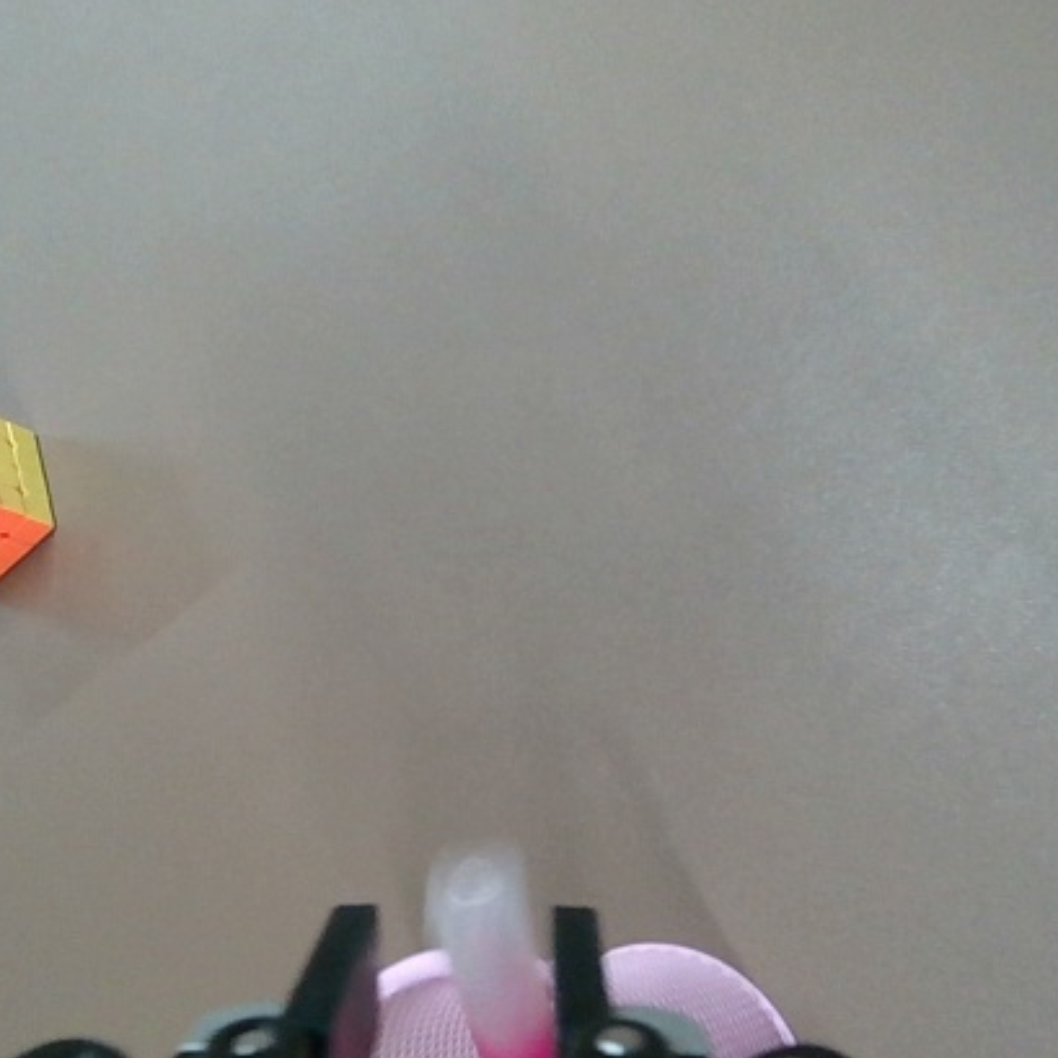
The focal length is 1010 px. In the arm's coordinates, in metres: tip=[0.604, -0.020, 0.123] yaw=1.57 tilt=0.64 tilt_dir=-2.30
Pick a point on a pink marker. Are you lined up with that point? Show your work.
Pink marker: pixel (495, 989)
Where the gripper would land if lowered straight down: (541, 998)
Offset right in the image ≈ -0.006 m
Offset up in the image ≈ 0.002 m
Image right, in the arm's axes = (cos(yaw), sin(yaw)) = (cos(1.57), sin(1.57)) = (0.001, 1.000)
Image up, in the arm's axes = (-sin(yaw), cos(yaw)) = (-1.000, 0.001)
Move = offset right × image right + offset up × image up = -0.006 × (0.001, 1.000) + 0.002 × (-1.000, 0.001) = (-0.002, -0.006) m
New position = tip + move = (0.604, -0.020) + (-0.002, -0.006) = (0.602, -0.026) m
Length of the move = √((-0.002)² + (-0.006)²) = 0.006 m
Lined up (within 0.02 m)? 0.006 < 0.02, so yes
